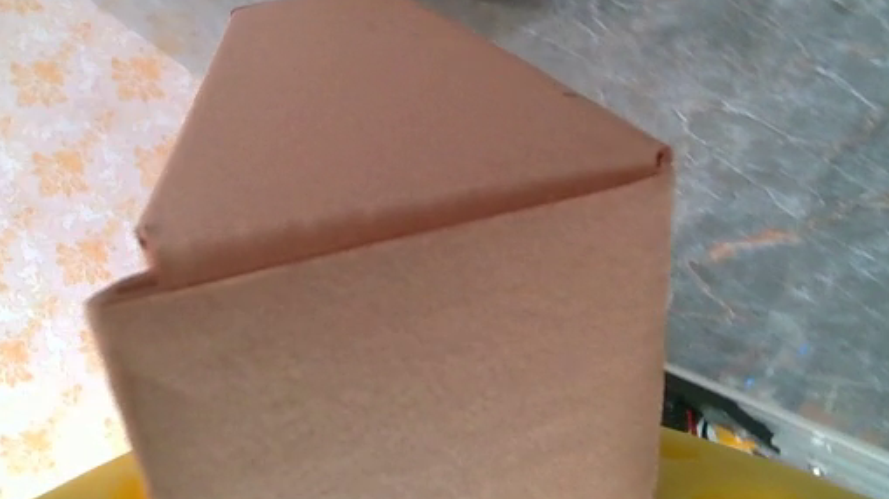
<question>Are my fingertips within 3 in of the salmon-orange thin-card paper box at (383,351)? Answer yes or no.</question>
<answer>yes</answer>
